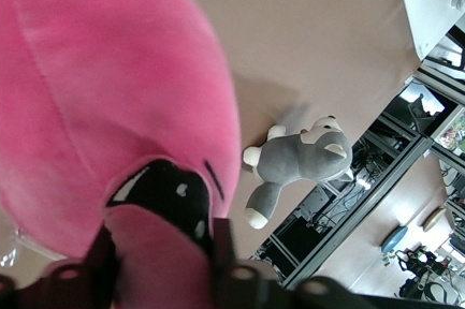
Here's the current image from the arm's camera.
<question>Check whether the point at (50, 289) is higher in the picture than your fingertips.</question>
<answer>No.</answer>
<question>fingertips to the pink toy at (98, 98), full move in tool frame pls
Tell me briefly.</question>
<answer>Move 1.0 inches to the left, 2.5 inches up and 0.1 inches forward.</answer>
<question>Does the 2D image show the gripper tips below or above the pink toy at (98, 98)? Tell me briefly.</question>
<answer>The gripper tips appear below the pink toy at (98, 98) in the 2D image.</answer>
